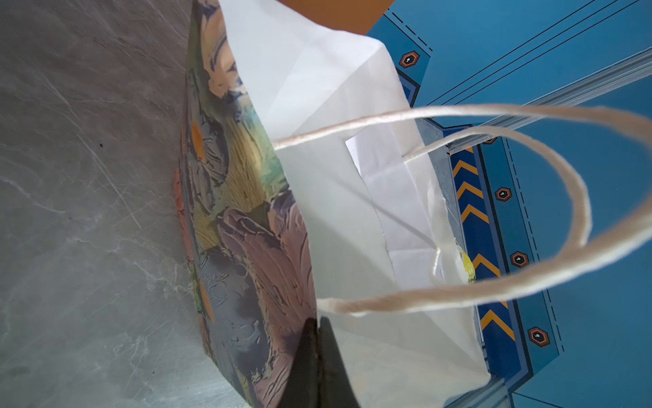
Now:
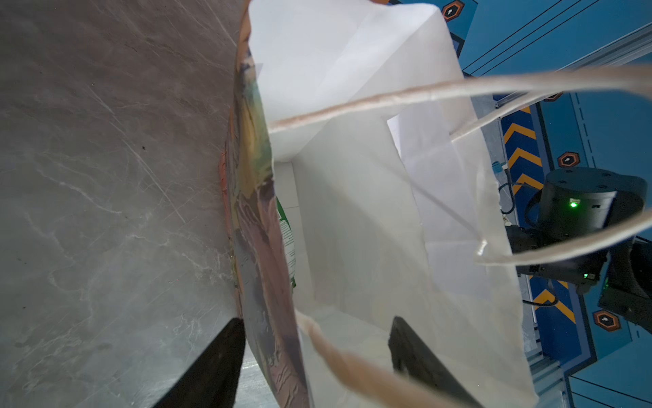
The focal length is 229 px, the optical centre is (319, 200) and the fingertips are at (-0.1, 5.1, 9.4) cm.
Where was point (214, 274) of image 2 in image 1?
[169, 286]
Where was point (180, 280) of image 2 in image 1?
[127, 291]
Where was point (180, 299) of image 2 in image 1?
[126, 314]
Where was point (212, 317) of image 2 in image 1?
[162, 334]
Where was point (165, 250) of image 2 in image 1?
[114, 257]
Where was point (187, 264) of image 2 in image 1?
[138, 274]
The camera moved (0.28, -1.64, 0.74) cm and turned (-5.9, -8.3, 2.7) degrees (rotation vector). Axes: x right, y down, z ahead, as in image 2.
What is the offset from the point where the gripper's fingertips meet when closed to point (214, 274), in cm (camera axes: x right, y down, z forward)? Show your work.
Same point in image 1: (169, 286)
Lens distortion: small
Corrected for the turn = (169, 286) rotated by (5.9, 8.3, -2.7) degrees = (220, 260)
Shift in y = 260 − 274 = -14 px
Pixels from centre = 260 − 200 = 60 px
Depth = (focal length × move down − pixels from centre × move ahead) / shift = (229 × (-1.64) − 60 × 0.74) / (-14) = (-375.56 − 44.4) / (-14) = -419.96 / (-14) = 30.0 cm
Right of the camera ≈ -13.7 cm
Down from the camera ≈ 9.1 cm
Offset = (right, down, depth) − fingertips = (-13.7, 9.1, 30.0) − (-0.1, 5.1, 9.4) = (-13.6, 4.0, 20.6) cm
Between the fingers? no
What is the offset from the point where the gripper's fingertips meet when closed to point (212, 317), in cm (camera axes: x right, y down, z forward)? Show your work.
Same point in image 1: (162, 334)
Lens distortion: small
Corrected for the turn = (162, 334) rotated by (5.9, 8.3, -2.7) degrees = (218, 301)
Shift in y = 301 − 317 = -16 px
Pixels from centre = 301 − 200 = 101 px
Depth = (focal length × move down − pixels from centre × move ahead) / shift = (229 × (-1.64) − 101 × 0.74) / (-16) = (-375.56 − 74.74) / (-16) = -450.3 / (-16) = 28.1 cm
Right of the camera ≈ -13.1 cm
Down from the camera ≈ 13.5 cm
Offset = (right, down, depth) − fingertips = (-13.1, 13.5, 28.1) − (-0.1, 5.1, 9.4) = (-13.0, 8.4, 18.7) cm
Between the fingers? no
